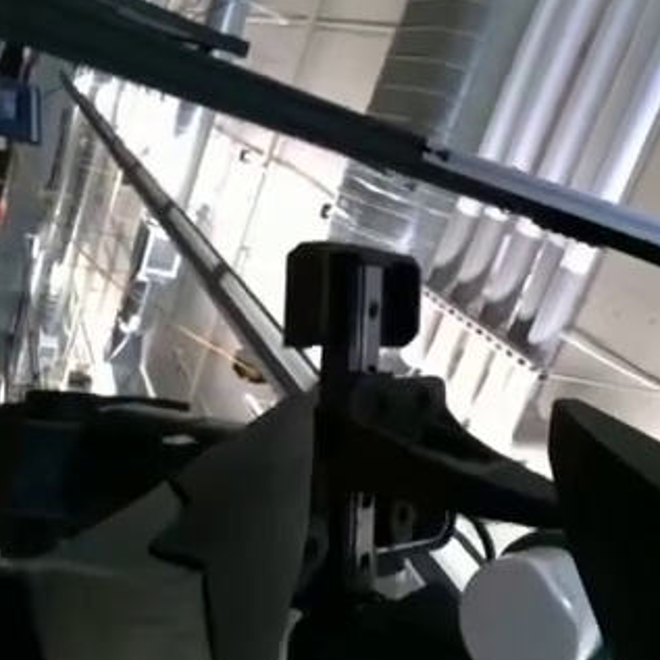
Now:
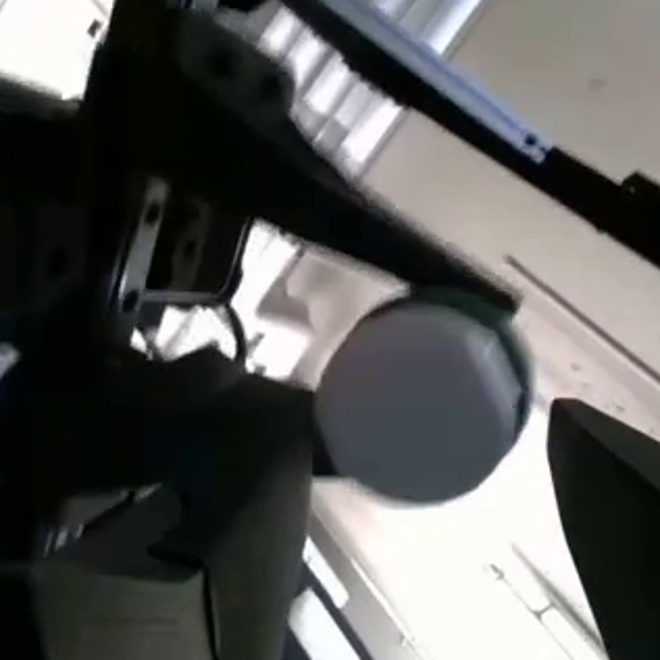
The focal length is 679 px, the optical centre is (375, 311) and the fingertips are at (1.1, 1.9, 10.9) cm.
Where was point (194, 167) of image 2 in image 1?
[381, 481]
